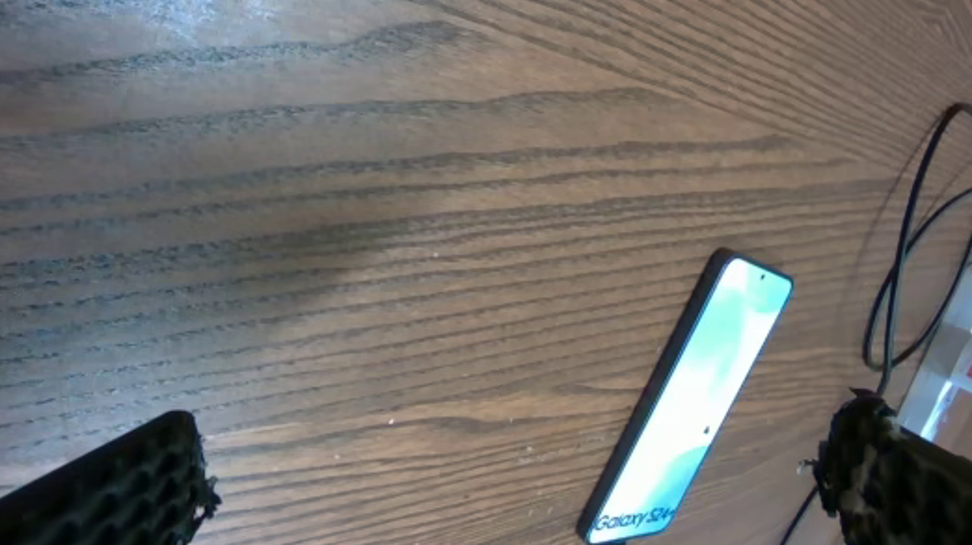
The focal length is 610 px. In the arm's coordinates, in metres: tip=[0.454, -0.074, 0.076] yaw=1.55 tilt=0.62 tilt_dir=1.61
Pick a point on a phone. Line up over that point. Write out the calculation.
Phone: pixel (742, 292)
Where the gripper would land: (310, 253)
Gap right in the picture ~ 0.194 m
Gap up in the picture ~ -0.070 m
Picture right, in the arm's axes = (cos(yaw), sin(yaw)) = (cos(1.55), sin(1.55)) = (0.021, 1.000)
Picture up, in the arm's axes = (-sin(yaw), cos(yaw)) = (-1.000, 0.021)
Move = gap right * picture right + gap up * picture up = 0.194 * (0.021, 1.000) + (-0.070) * (-1.000, 0.021) = (0.074, 0.193) m
Target = tip + move = (0.454, -0.074) + (0.074, 0.193) = (0.528, 0.119) m
Distance to move = sqrt(0.074**2 + 0.193**2) = 0.207 m
Lined up already (within 0.02 m)? 0.207 >= 0.02, so no
